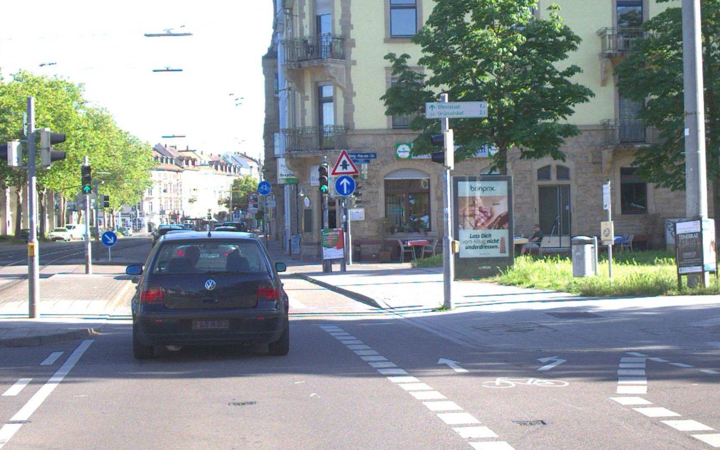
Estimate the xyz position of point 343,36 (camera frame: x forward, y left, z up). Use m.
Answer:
(62.57, 0.71, 8.03)

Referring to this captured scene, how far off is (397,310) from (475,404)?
1331cm

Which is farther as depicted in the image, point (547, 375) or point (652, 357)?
point (652, 357)

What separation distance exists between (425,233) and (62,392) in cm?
4408

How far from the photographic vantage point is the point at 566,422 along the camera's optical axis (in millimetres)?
10690

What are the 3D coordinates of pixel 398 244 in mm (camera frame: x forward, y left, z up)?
(56998, -1513, -745)

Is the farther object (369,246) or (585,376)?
(369,246)

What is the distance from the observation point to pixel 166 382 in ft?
46.4

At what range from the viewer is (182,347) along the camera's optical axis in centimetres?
1512

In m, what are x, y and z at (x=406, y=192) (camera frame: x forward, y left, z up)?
(57.50, -1.85, 1.28)

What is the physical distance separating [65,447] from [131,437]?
59 centimetres

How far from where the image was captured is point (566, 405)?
1168 cm

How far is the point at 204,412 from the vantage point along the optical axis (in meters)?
11.8

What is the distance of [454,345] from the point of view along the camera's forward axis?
17.8m

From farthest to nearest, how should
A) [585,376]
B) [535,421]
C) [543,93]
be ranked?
1. [543,93]
2. [585,376]
3. [535,421]

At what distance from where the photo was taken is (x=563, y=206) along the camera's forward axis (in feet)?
189

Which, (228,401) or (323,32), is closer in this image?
(228,401)

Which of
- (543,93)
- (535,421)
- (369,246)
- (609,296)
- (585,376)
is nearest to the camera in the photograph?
(535,421)

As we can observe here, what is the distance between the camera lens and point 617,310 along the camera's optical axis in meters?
22.5

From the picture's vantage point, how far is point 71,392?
1323 centimetres

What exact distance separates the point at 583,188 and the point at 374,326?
3687 cm

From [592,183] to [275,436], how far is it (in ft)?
158

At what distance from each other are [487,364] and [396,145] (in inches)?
1659
